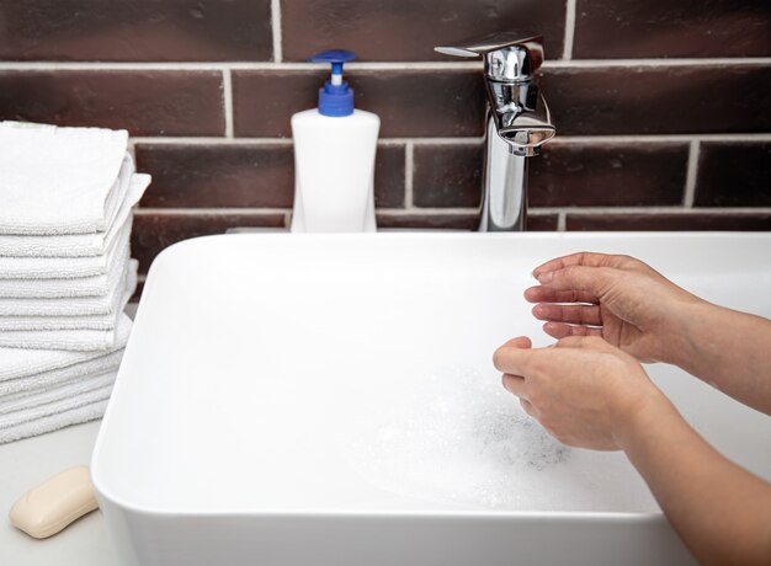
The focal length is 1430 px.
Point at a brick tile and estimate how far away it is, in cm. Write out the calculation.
Position in the image: (244, 176)
Edges: (138, 169), (402, 179)
Span in the image = sqrt((402 - 138)^2 + (179 - 169)^2) = 264 px
Real span ≈ 28.7 cm
Distance = focal length * real span / span in the image = 1430 * 28.7 / 264 = 155.5 cm
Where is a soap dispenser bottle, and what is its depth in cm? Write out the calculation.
Position in the image: (334, 158)
Edges: (333, 231), (336, 49)
Span in the image = sqrt((336 - 333)^2 + (231 - 49)^2) = 182 px
Real span ≈ 18.8 cm
Distance = focal length * real span / span in the image = 1430 * 18.8 / 182 = 147.7 cm
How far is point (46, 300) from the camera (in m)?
1.350
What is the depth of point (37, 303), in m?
1.348
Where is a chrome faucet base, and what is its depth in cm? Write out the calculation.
Position in the image: (510, 123)
Edges: (508, 229), (510, 32)
Span in the image = sqrt((510 - 508)^2 + (229 - 32)^2) = 197 px
Real span ≈ 18.8 cm
Distance = focal length * real span / span in the image = 1430 * 18.8 / 197 = 136.5 cm
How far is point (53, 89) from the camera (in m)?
1.515
